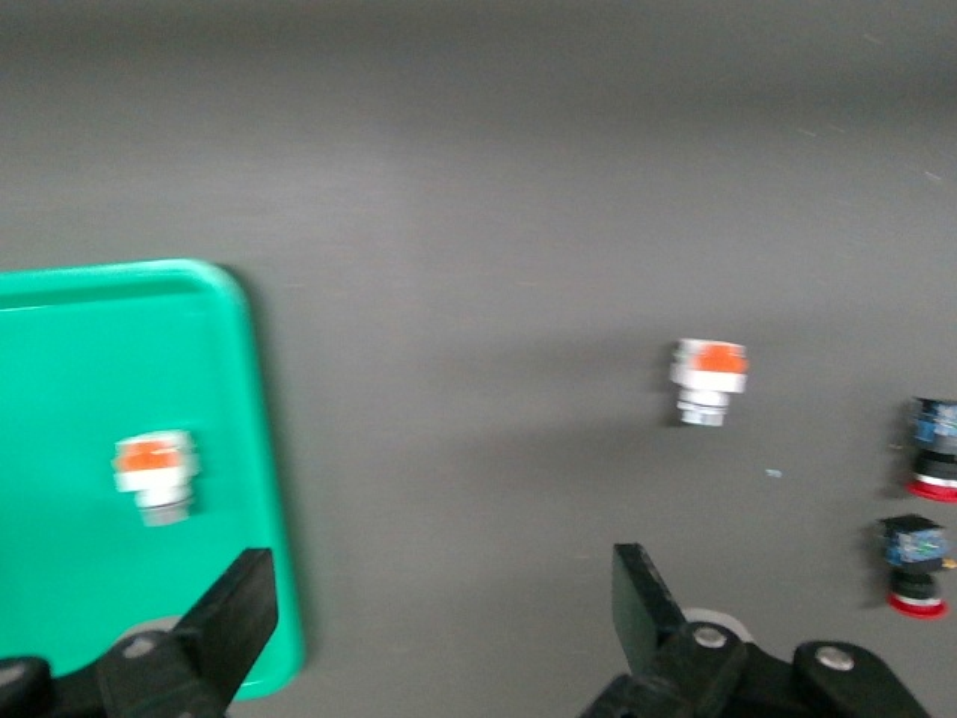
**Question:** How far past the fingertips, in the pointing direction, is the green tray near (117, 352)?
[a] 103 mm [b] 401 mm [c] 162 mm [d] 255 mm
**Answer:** [d] 255 mm

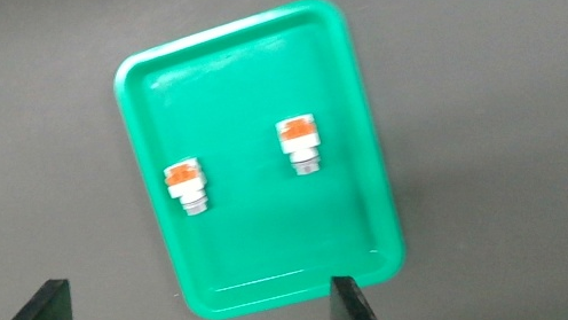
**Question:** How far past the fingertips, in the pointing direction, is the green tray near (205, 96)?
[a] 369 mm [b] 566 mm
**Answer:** [a] 369 mm

